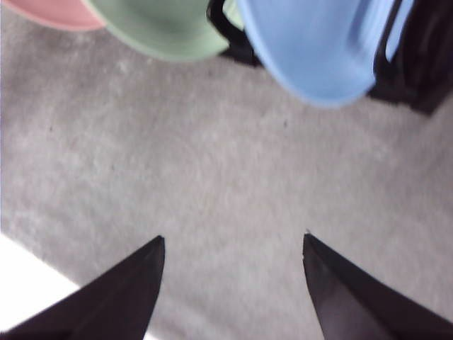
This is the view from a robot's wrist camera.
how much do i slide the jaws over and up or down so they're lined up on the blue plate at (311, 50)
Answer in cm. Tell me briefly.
It needs 5.7 cm right and 6.8 cm up.
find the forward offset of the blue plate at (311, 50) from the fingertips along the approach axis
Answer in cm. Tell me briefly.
Approximately 14.4 cm.
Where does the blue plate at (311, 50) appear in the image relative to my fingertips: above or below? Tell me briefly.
The blue plate at (311, 50) appears above the fingertips in the image.
